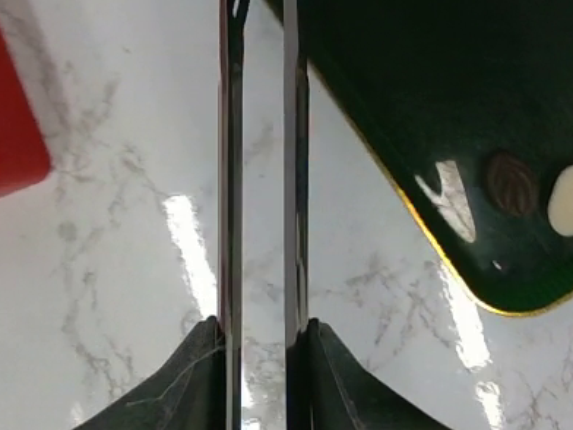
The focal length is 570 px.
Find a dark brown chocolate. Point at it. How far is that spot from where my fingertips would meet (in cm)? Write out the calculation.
Where the fingertips would meet: at (263, 335), depth ≈ 14.9 cm
Dark brown chocolate: at (512, 185), depth ≈ 27.3 cm
Ahead = object depth - fingertip depth = 27.3 - 14.9 = 12.4 cm
Right of the fingertips ≈ 11.8 cm
Down from the fingertips ≈ -5.5 cm
Straight-line distance = √(ahead² + right² + down²) = √(12.4² + 11.8² + (-5.5)²) = 18.0 cm
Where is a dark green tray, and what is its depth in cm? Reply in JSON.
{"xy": [459, 43], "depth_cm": 27.8}
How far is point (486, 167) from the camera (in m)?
0.29
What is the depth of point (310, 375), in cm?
13.2
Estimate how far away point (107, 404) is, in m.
0.37
